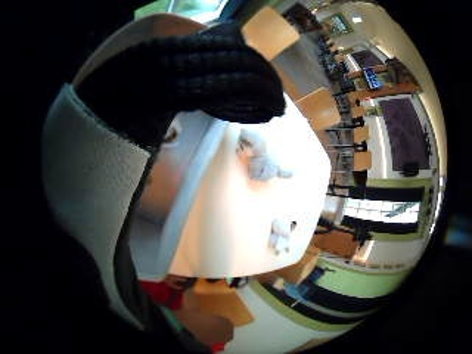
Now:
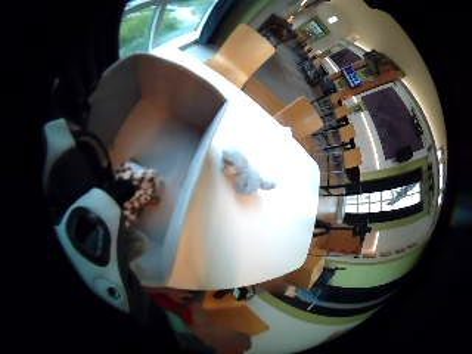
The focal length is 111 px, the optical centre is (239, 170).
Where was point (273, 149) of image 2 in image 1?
[291, 137]
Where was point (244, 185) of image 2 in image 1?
[261, 170]
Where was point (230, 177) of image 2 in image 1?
[245, 160]
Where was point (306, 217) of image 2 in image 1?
[312, 212]
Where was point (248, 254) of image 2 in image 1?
[251, 243]
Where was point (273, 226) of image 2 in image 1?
[280, 217]
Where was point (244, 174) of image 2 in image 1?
[261, 158]
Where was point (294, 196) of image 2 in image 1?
[304, 189]
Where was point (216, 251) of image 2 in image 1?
[220, 237]
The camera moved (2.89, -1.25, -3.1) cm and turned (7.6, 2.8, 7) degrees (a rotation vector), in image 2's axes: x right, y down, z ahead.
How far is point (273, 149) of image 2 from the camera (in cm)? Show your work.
In image 1: (291, 137)
Lens distortion: small
With the camera's turn undone = (291, 137) rotated by (-7.6, -2.8, -7) degrees = (280, 148)
Disparity in x = 280 - 273 = 7 px, too small to triangulate
Estimated depth ≈ 51.4 cm
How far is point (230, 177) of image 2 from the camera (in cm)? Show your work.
In image 1: (245, 160)
Lens distortion: small
With the camera's turn undone = (245, 160) rotated by (-7.6, -2.8, -7) degrees = (239, 174)
Disparity in x = 239 - 230 = 9 px, too small to triangulate
Estimated depth ≈ 37.7 cm
